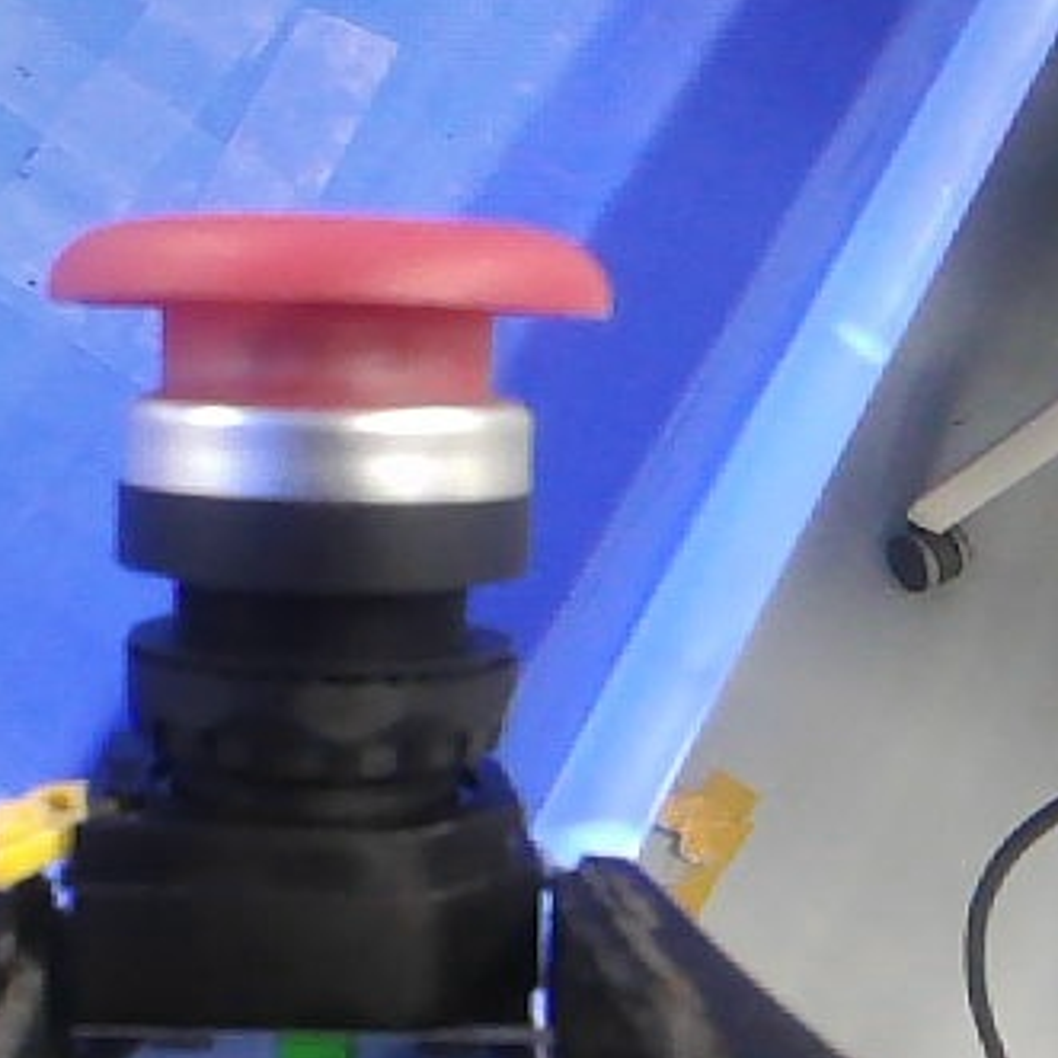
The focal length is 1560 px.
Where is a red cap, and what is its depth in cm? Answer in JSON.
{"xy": [298, 311], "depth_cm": 10.2}
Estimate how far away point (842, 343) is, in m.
0.254
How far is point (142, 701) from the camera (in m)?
0.111
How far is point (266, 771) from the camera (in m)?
0.107
